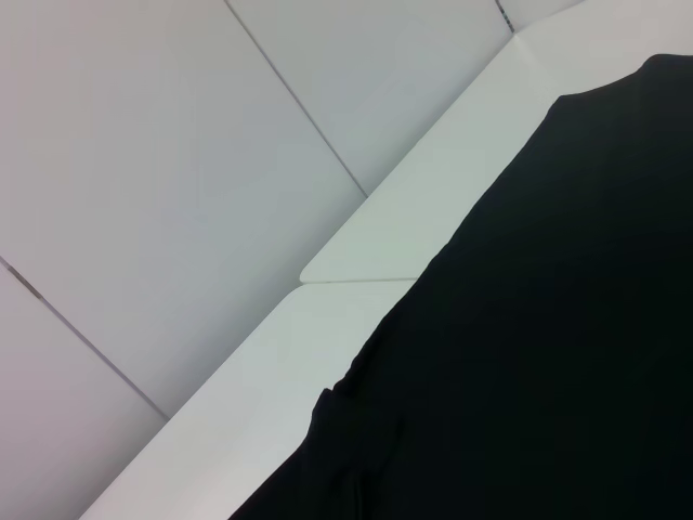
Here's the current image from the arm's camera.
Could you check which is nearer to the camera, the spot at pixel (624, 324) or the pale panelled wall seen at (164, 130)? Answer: The spot at pixel (624, 324).
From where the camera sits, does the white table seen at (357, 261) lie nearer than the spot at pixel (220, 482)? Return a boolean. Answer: False
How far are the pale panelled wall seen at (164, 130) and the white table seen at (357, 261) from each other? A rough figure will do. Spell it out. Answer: Twenty-eight centimetres.
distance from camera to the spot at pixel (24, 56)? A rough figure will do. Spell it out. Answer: Seventy centimetres.
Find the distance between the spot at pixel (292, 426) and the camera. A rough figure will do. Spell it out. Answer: Fifty-six centimetres.
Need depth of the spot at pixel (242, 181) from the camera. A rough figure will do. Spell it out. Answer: Eighty-four centimetres.
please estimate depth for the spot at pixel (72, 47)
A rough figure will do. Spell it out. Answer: Seventy-two centimetres.
